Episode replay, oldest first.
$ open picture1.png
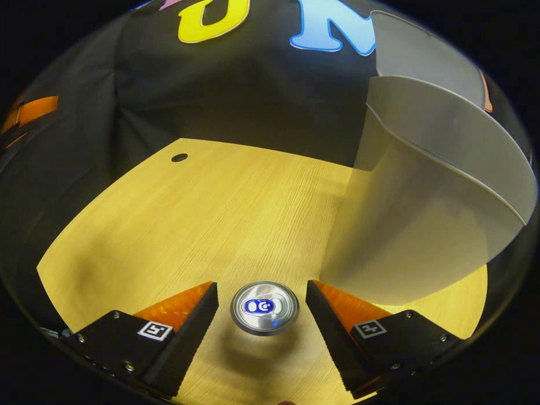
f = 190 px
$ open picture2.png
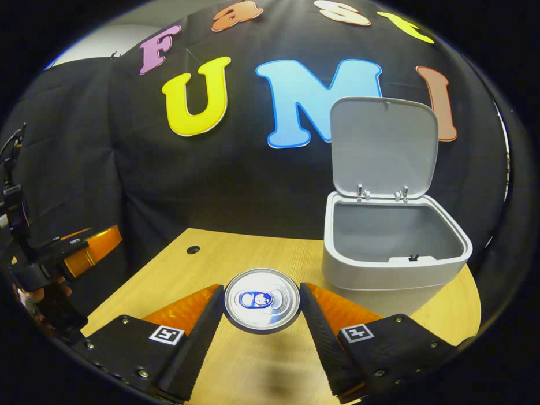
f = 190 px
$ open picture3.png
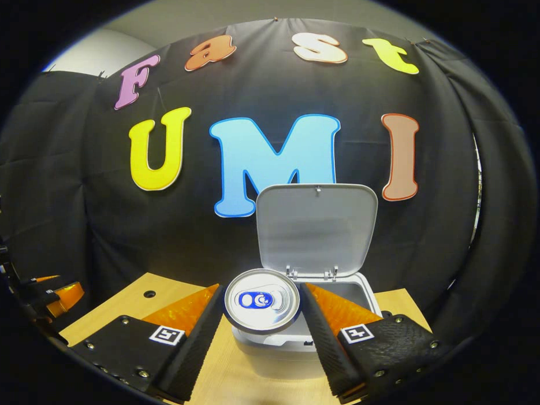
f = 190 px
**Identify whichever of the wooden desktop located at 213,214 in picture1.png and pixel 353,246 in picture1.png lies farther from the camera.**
the wooden desktop located at 213,214 in picture1.png

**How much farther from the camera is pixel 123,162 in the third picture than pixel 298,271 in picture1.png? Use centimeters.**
28cm

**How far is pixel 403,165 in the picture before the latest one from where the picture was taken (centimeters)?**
approx. 25cm

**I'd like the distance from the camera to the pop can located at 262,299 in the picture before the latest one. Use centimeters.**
approx. 11cm

